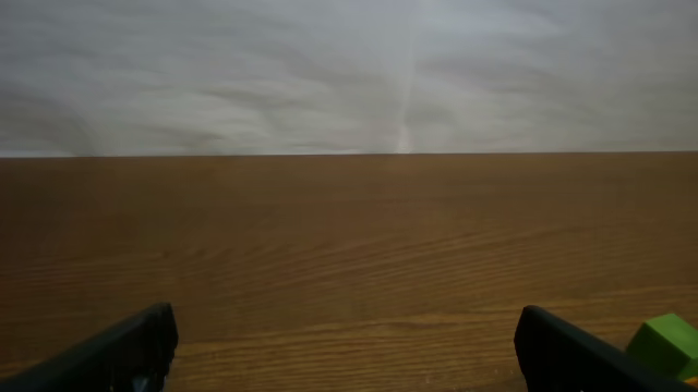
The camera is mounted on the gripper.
(1) How far must the end effector travel sideways and vertically to aim directly at the green cube seen at (662, 346)? Reply in plain English.
Solution: Adjust 19.3 cm to the right and 10.5 cm down.
(2) Given the gripper's current pointing direction, how far ahead of the fingertips is the green cube seen at (662, 346)? Reply in plain English.
Solution: Around 9.5 cm forward.
